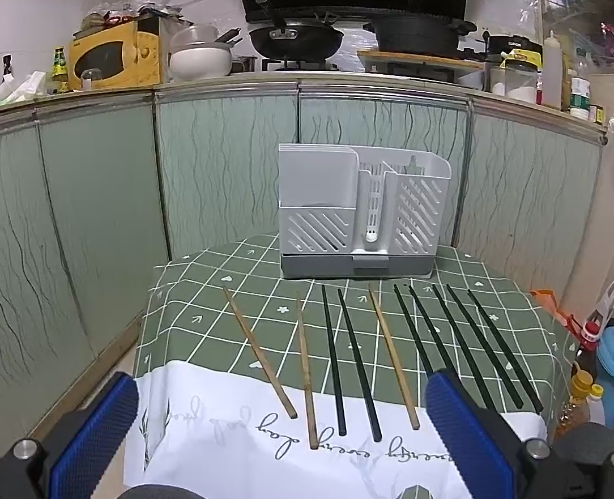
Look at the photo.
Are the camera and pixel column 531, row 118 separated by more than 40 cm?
Yep.

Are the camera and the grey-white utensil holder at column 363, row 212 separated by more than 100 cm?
Nope.

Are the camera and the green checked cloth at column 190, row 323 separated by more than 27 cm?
Yep.

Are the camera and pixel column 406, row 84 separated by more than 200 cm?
Nope.

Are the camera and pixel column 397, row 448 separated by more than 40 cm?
Nope.

